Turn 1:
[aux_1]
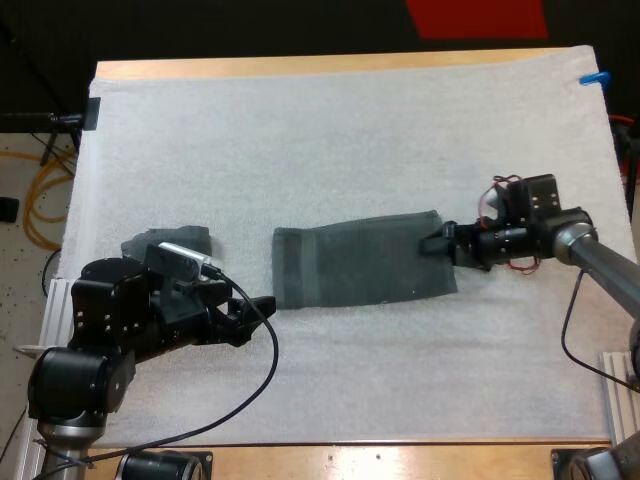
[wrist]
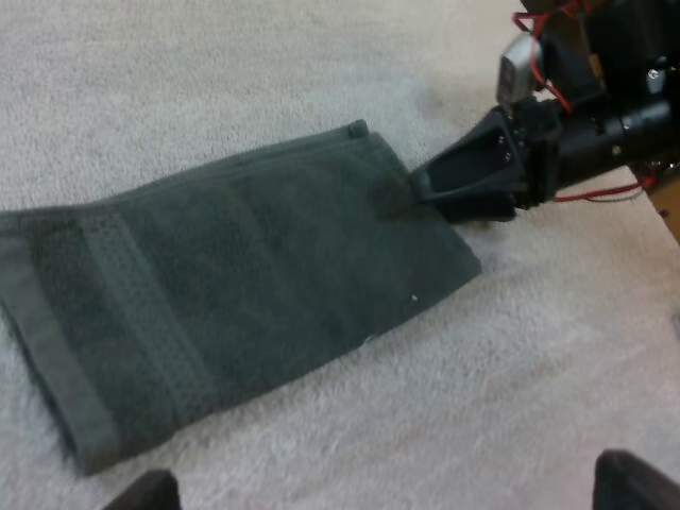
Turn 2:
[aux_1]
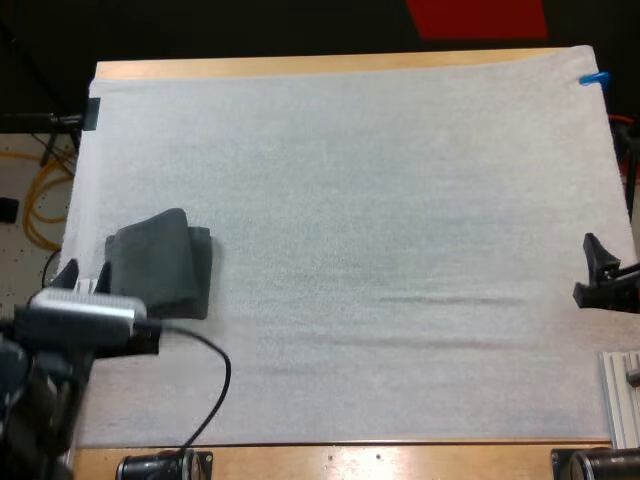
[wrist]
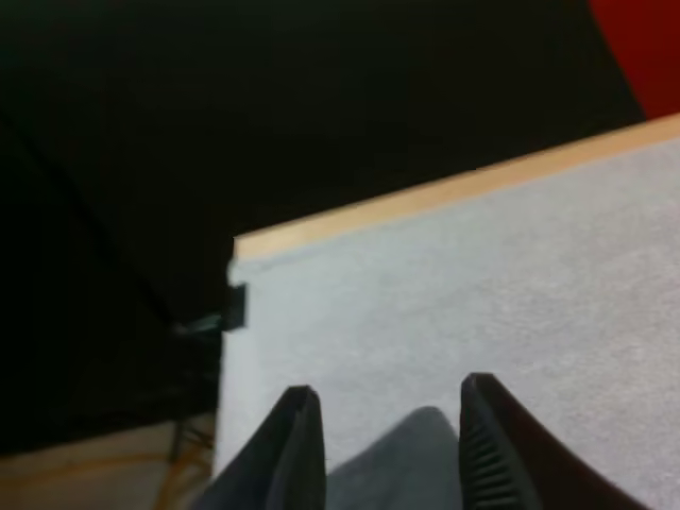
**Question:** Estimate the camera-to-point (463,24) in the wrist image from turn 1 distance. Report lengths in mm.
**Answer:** 583 mm

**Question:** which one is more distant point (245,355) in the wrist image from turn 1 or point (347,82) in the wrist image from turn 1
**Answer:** Point (347,82) in the wrist image from turn 1

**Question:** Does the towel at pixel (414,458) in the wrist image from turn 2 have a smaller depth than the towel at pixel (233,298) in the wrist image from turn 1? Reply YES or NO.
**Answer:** NO

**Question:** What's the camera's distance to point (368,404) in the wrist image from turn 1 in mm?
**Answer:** 373 mm

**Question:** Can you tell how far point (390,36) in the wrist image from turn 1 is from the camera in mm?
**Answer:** 525 mm

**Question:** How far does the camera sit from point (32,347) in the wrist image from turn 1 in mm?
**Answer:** 300 mm

